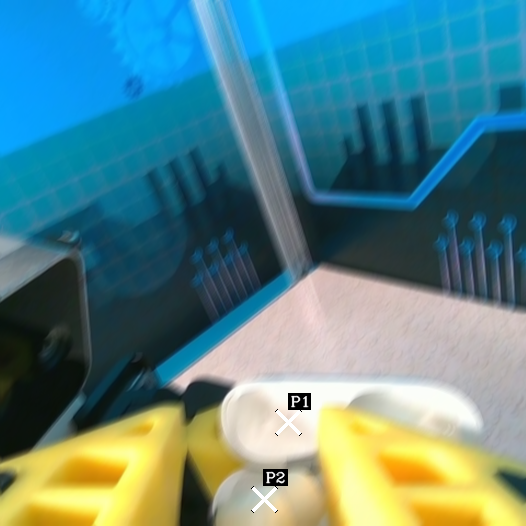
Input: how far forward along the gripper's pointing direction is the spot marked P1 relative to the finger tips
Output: 13 mm
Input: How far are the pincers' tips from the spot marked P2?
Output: 19 mm
